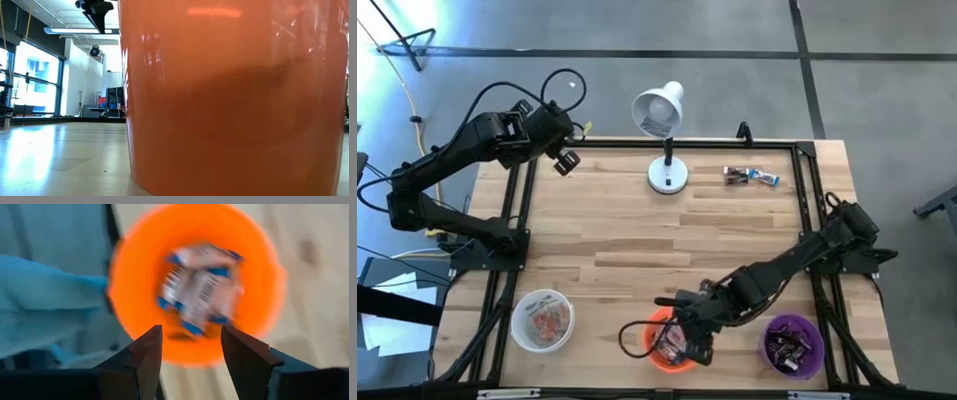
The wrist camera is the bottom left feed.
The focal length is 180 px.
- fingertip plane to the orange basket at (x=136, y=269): 100 millimetres.
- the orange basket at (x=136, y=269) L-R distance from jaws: Left 56 millimetres.
